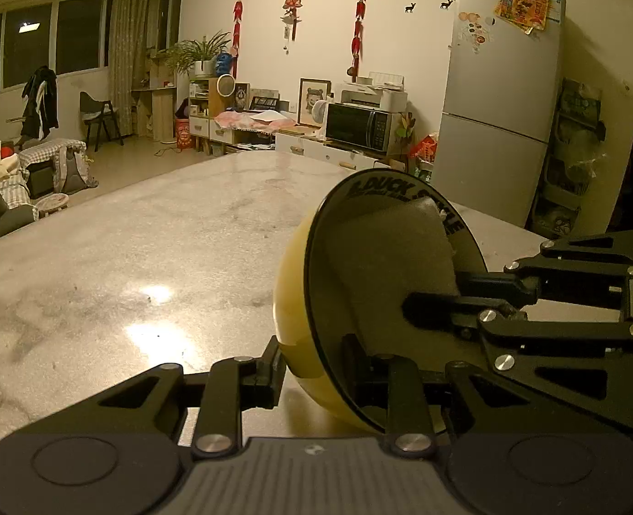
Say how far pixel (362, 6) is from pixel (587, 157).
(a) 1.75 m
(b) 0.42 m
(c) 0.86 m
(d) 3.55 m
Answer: a
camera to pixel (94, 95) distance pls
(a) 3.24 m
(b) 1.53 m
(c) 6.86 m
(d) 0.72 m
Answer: a
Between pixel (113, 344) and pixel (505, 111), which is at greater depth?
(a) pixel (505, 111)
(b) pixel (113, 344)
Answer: a
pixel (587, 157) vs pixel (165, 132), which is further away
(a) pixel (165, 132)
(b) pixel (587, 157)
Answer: a
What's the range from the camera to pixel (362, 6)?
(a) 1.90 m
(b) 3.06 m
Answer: a
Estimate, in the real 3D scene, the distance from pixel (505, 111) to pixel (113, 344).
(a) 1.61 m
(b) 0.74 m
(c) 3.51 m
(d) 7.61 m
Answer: a
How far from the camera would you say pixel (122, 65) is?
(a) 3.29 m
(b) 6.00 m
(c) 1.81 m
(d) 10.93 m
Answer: a
